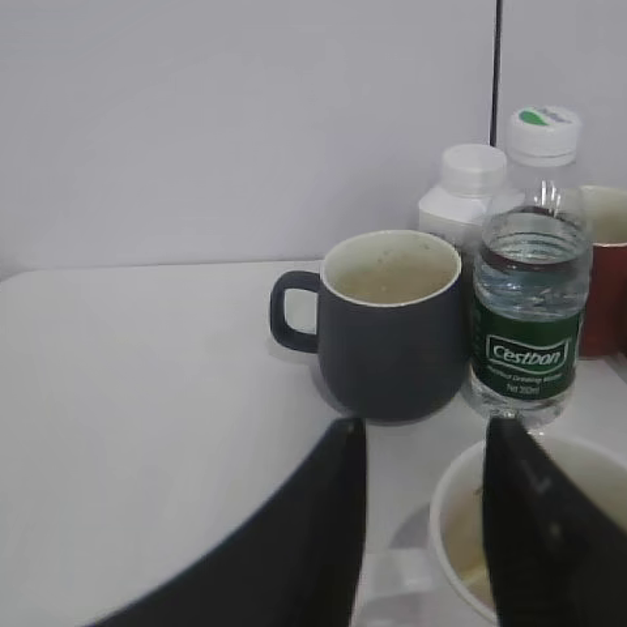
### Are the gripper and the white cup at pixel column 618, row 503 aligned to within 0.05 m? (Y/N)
N.

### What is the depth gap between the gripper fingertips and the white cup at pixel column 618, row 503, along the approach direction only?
0.093 m.

